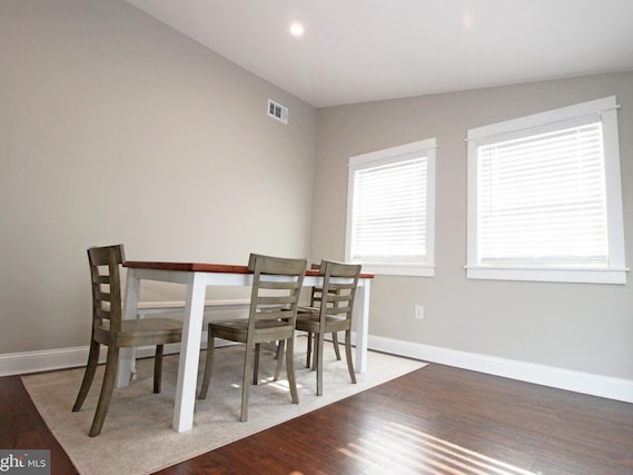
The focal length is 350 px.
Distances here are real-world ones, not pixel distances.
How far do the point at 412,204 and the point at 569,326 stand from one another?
5.87 ft

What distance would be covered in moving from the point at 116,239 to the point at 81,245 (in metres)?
0.24

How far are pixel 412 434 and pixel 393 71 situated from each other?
3083mm

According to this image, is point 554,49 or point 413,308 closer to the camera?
point 554,49

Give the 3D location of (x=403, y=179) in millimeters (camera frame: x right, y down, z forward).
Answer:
(975, -647, 3878)

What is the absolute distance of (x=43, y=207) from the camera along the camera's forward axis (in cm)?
258

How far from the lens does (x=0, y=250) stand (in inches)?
95.0

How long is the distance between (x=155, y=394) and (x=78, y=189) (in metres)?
1.66

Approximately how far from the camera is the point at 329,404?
7.01 ft

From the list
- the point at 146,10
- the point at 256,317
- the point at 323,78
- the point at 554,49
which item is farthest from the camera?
the point at 323,78

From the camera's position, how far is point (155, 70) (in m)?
3.20

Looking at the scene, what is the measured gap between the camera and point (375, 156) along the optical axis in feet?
13.5

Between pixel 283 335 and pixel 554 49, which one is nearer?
pixel 283 335

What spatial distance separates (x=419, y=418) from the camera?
1.98m

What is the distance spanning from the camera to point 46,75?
2.61 m

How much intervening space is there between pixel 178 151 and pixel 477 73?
112 inches

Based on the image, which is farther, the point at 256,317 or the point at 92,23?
the point at 92,23

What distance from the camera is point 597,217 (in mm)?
2623

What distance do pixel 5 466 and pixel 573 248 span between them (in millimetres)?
3594

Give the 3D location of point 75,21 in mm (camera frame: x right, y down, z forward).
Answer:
(-1837, -1647, 2739)

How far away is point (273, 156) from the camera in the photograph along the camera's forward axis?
13.9ft

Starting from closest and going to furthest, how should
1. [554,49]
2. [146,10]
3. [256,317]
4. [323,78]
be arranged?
1. [256,317]
2. [554,49]
3. [146,10]
4. [323,78]

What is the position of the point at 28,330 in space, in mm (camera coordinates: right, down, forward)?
(-1993, 647, 2501)
